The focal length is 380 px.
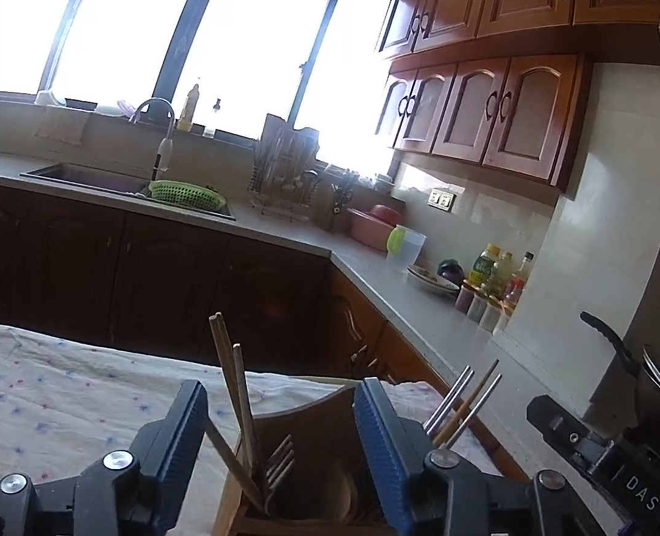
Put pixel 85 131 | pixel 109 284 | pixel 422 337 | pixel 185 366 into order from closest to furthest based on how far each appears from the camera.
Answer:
pixel 185 366, pixel 422 337, pixel 109 284, pixel 85 131

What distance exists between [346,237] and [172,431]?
1.809 meters

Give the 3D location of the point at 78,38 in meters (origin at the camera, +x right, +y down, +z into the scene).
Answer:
(-1.318, -1.326, 1.478)

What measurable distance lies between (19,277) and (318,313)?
1.121 metres

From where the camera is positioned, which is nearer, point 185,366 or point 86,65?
point 185,366

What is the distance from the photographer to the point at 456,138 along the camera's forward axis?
1.360 meters

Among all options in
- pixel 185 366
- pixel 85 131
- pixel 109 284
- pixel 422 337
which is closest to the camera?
pixel 185 366

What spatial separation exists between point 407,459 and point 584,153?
43.19 inches

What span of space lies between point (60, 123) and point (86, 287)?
0.908m

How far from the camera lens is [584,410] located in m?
0.696

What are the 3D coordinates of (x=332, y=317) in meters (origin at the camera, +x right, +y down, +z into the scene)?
(0.008, 0.171, 1.308)

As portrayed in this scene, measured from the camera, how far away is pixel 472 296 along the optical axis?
4.098ft

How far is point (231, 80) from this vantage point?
1890mm

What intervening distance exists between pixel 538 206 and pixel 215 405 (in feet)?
4.204

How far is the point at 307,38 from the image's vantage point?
193.7cm

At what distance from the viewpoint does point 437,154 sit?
4.819 feet

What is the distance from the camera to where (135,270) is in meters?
1.159

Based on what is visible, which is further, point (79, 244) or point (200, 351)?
point (200, 351)

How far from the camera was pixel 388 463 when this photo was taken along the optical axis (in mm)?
81

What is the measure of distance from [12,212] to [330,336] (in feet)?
3.904

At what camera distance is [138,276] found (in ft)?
3.838

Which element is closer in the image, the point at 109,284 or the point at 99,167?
the point at 109,284

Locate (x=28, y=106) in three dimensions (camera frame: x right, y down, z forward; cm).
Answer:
(-138.8, -81.5, 126.6)
